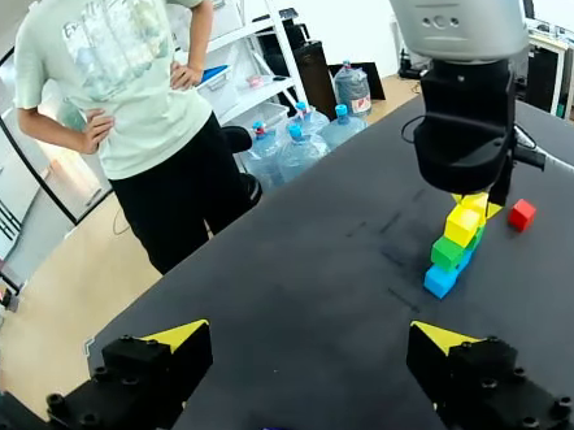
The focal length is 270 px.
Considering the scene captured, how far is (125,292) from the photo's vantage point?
1.57 metres

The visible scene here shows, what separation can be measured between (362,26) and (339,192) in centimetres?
241.3

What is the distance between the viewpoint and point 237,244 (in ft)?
1.49

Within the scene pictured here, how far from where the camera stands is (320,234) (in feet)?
1.36

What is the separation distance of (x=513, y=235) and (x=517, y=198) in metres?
0.08

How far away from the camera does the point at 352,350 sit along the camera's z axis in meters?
0.28

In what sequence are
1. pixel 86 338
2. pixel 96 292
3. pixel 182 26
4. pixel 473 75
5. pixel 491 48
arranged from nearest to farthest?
pixel 491 48 → pixel 473 75 → pixel 182 26 → pixel 86 338 → pixel 96 292

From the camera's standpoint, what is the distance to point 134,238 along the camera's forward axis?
1952 mm

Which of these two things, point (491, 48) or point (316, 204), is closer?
point (491, 48)

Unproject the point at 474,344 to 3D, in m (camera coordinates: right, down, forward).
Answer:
(0.058, 0.040, 0.063)

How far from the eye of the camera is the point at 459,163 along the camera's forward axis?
0.15 m

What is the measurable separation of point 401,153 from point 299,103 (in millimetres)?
1102

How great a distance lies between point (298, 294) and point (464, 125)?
0.28 metres

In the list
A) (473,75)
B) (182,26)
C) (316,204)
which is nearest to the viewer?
(473,75)

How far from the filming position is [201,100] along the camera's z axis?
660 mm

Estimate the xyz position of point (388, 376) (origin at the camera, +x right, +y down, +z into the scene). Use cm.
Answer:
(10.8, 17.4, 24.3)

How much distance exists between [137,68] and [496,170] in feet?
2.00

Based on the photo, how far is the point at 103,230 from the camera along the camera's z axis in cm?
226.2

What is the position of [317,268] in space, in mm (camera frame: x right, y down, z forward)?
(42, 74, 373)

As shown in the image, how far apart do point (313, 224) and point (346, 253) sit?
0.266 ft

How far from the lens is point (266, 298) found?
14.38 inches

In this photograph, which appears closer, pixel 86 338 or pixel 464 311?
pixel 464 311

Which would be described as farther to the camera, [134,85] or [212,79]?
[212,79]
